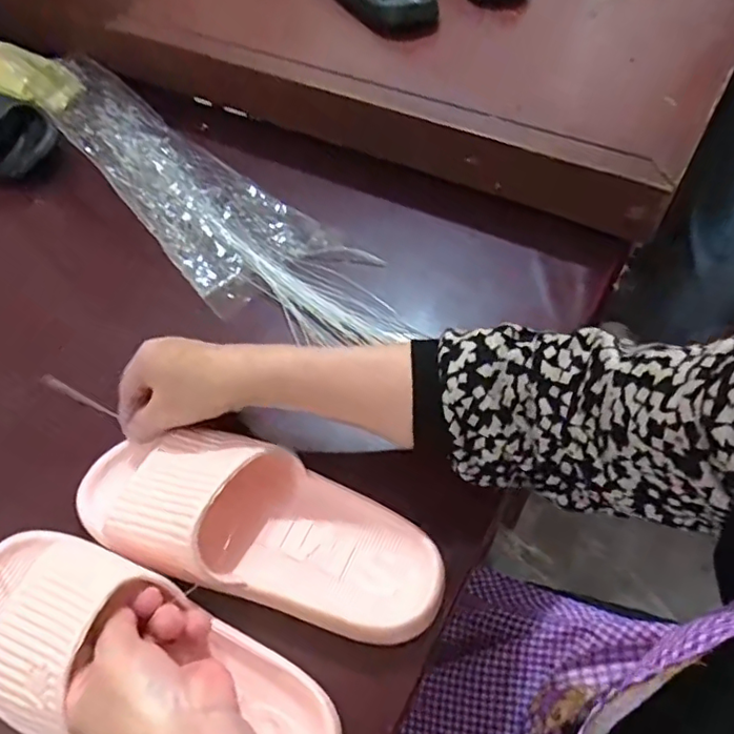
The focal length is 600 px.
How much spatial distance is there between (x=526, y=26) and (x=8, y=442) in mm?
753

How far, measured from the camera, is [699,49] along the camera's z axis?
2.329 ft

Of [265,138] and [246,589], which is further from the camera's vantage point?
[265,138]

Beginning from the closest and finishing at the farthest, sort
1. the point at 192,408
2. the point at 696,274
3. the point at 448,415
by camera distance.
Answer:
the point at 448,415
the point at 192,408
the point at 696,274

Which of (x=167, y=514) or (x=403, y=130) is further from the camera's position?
(x=403, y=130)

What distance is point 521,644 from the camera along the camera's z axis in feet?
1.782

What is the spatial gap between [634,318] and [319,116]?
86.6 cm

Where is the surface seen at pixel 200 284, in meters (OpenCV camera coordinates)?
(-0.156, -0.077, 0.559)

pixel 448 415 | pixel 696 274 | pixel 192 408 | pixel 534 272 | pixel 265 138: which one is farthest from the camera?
pixel 696 274

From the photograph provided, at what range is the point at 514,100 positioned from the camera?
824 millimetres

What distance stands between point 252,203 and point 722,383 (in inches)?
18.88

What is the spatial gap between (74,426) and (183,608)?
0.967 feet

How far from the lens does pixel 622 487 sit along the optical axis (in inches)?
12.79

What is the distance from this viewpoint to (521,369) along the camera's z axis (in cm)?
35.9

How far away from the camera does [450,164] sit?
2.032 ft

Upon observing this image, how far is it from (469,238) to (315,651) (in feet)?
1.327

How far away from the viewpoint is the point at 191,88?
2.361 ft

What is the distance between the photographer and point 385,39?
27.59 inches

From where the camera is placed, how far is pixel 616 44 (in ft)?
2.437

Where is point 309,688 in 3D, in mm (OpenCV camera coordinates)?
(-34, 190, 354)

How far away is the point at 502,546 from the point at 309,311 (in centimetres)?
81.2

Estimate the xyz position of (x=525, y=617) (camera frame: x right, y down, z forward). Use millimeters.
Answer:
(146, 232, 554)

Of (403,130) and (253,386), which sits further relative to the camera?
(403,130)
